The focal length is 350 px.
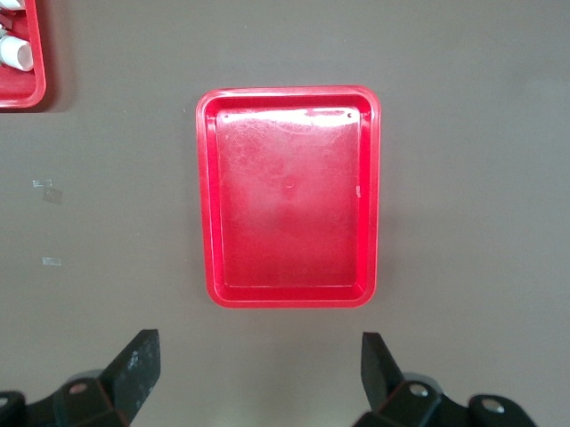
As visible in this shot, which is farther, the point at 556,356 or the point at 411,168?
the point at 556,356

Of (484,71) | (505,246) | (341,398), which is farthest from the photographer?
(341,398)

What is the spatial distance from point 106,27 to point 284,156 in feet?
1.067

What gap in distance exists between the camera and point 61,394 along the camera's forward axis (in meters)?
0.103

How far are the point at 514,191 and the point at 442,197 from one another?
0.364ft

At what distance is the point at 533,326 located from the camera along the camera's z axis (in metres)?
0.566

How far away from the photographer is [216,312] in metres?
0.580

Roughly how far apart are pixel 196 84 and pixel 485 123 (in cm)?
43.8

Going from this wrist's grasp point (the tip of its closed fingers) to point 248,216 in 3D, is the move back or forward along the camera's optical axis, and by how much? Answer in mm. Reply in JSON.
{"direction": "forward", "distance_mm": 383}

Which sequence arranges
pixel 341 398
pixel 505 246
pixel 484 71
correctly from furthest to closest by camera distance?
1. pixel 341 398
2. pixel 505 246
3. pixel 484 71

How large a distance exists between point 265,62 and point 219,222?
0.827ft

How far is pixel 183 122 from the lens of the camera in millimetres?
527

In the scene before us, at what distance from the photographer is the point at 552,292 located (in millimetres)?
554

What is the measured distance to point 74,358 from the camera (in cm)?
60.4

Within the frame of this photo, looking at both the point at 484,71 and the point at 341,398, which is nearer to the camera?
the point at 484,71

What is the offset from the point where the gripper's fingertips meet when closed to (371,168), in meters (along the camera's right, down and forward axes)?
(0.136, -0.129, 0.347)

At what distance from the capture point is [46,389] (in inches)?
24.28

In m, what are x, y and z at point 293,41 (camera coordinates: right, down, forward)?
(0.009, -0.254, 0.500)

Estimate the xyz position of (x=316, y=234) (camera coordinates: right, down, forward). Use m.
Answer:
(0.046, 0.031, 0.548)

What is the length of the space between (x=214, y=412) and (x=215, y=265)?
28.6cm

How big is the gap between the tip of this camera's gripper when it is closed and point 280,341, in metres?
0.449

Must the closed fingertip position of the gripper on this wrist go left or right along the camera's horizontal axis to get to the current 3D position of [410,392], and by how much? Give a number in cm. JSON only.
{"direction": "right", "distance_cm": 4.8}

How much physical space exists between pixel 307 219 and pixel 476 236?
269 millimetres

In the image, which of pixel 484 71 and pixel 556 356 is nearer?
pixel 484 71

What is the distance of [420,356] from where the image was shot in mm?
582

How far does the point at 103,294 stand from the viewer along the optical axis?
1.907 ft

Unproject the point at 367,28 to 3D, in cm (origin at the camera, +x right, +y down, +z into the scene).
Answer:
(11.6, -27.0, 49.4)
